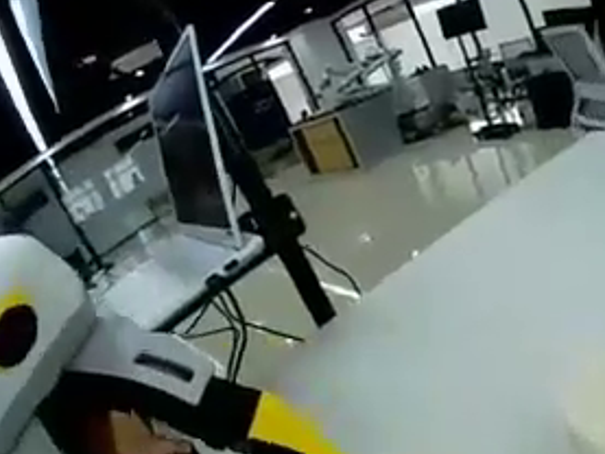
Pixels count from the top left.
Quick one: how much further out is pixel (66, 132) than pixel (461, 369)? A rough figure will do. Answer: My estimate is 473cm.
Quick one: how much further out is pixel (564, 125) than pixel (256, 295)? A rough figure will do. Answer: My estimate is 64cm.
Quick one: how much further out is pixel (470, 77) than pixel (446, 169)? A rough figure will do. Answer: My estimate is 73cm.
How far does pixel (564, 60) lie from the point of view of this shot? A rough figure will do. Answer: Close to 186cm.
